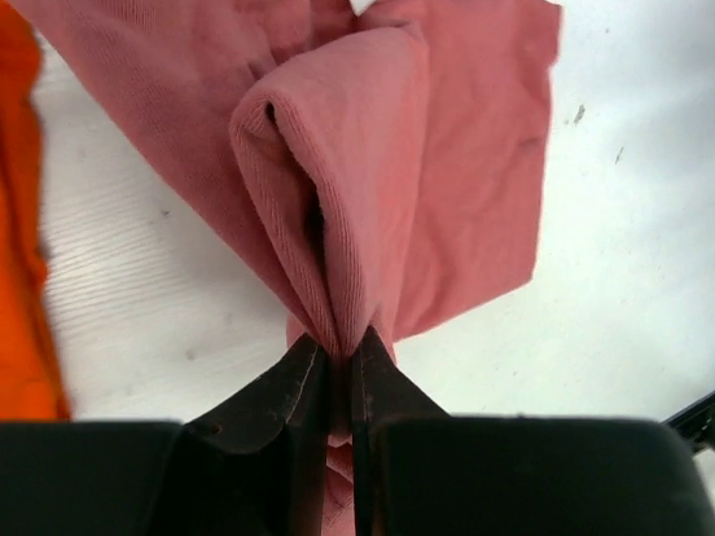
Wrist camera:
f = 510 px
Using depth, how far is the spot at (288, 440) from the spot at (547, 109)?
The estimated distance from the spot at (547, 109) to the spot at (288, 440) is 30.5 centimeters.

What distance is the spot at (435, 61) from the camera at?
From the viewpoint of this photo, the spot at (435, 61) is 26.5 centimeters away.

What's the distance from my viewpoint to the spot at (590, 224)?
The estimated depth of the spot at (590, 224) from the camera is 40.1 centimeters.

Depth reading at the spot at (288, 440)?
From where the picture was taken, the spot at (288, 440) is about 7.5 centimeters away.

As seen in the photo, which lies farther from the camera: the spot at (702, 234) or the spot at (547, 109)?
Between the spot at (702, 234) and the spot at (547, 109), the one lying at greater depth is the spot at (702, 234).

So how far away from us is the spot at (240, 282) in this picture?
The spot at (240, 282) is at a depth of 28.5 centimeters.

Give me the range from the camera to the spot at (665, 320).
The spot at (665, 320) has a depth from the camera of 51.1 centimeters.

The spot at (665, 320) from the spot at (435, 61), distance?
The distance of the spot at (665, 320) from the spot at (435, 61) is about 40.3 centimeters.

